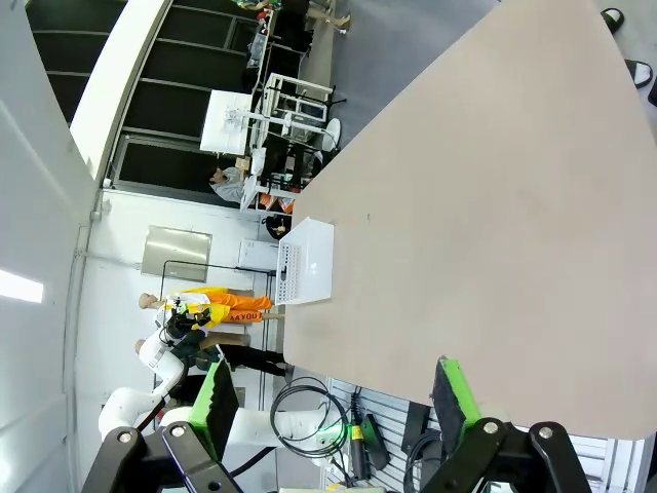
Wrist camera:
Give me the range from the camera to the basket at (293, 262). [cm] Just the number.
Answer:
113.4
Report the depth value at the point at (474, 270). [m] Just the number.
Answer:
0.481
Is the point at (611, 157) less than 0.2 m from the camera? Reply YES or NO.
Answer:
NO
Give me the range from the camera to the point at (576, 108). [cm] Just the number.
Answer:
33.7
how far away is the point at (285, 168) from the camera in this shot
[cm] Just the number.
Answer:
335.4
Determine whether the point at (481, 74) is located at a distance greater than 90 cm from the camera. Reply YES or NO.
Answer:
NO
